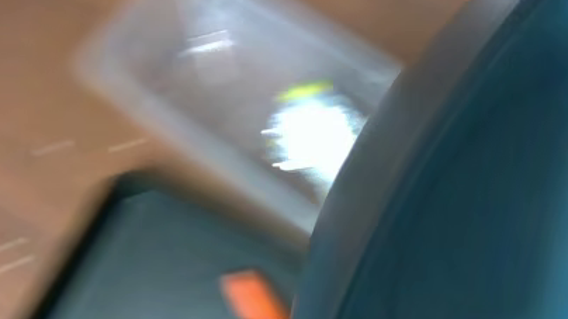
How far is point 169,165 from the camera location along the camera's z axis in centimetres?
43.1

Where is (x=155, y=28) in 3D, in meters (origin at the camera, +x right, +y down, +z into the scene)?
(-0.131, -0.133, 0.477)

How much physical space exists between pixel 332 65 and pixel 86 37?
25.2 centimetres

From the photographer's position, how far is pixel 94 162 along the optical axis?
1.418 ft

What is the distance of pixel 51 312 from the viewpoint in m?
0.389

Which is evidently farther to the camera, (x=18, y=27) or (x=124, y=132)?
(x=18, y=27)

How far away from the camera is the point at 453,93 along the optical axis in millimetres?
59

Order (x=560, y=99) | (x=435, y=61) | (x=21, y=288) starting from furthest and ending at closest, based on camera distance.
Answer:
(x=21, y=288) > (x=560, y=99) > (x=435, y=61)

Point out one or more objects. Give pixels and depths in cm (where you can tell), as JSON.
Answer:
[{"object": "clear tub", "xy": [218, 75]}, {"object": "black tray", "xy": [149, 314], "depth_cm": 38.8}]

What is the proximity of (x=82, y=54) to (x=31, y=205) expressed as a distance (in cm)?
15.9

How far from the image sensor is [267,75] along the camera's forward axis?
0.461 meters

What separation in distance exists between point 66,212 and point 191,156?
4.88 inches

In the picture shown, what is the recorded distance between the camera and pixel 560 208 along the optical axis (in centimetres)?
11.0

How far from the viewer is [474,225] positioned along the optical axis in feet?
0.335

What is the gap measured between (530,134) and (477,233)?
2.5 centimetres

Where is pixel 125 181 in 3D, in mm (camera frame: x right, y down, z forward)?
(-147, 21, 426)

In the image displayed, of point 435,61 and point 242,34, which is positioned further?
point 242,34

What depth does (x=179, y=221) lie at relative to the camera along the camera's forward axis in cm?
41.3
